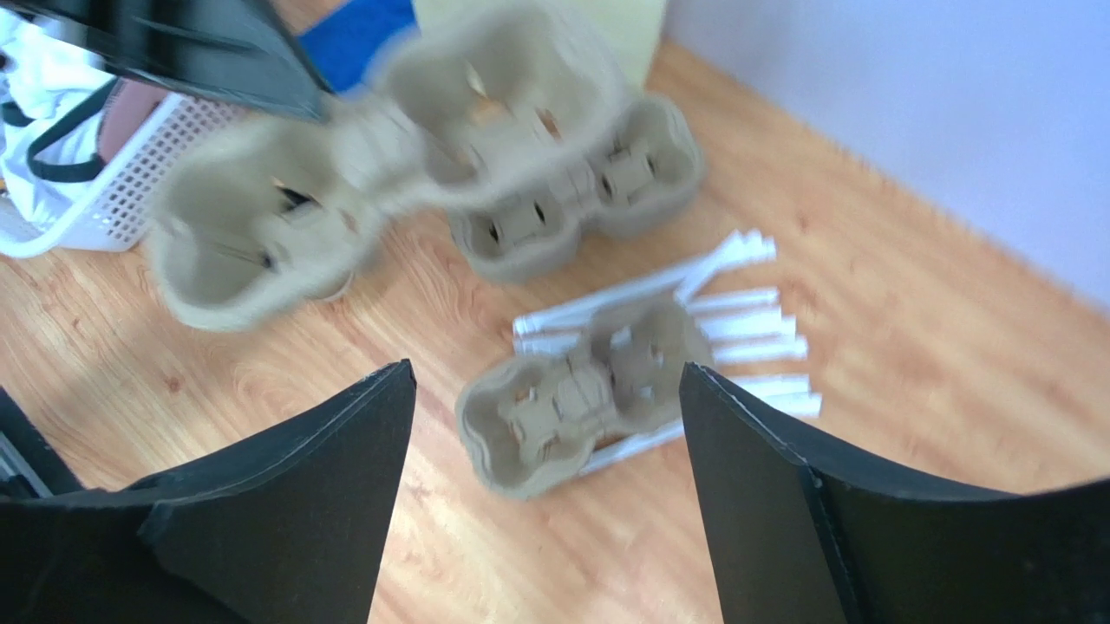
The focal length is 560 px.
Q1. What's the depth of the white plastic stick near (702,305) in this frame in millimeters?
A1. 505

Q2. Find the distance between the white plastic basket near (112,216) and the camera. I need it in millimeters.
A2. 515

